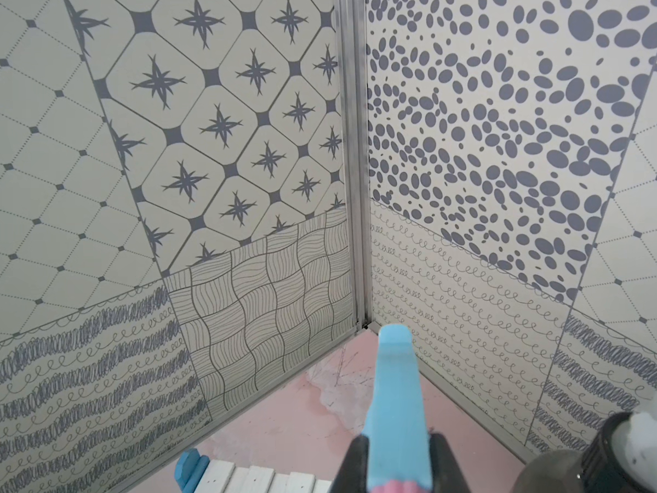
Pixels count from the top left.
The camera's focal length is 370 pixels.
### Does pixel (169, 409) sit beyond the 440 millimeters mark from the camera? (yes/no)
Yes.

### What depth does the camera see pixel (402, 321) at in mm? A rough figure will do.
725 millimeters.

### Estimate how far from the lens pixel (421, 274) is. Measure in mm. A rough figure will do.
622 millimeters.

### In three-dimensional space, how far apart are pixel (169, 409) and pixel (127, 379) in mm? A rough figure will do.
97 millimeters.

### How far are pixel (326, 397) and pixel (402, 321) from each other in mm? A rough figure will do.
197 millimeters.

